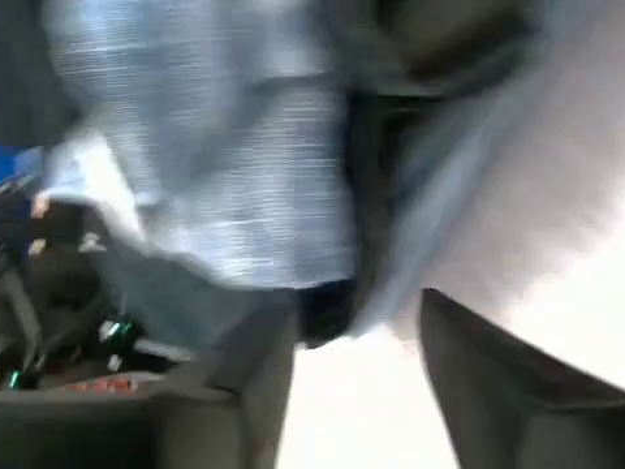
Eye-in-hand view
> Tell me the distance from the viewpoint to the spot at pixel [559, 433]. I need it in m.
0.052 m
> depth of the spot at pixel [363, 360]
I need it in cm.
28.4 cm
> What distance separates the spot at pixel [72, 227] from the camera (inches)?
24.7 in
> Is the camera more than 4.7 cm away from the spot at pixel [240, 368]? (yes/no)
Yes
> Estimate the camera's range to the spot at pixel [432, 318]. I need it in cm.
9.0 cm
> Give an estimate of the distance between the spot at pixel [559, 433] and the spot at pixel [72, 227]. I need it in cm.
69.6 cm
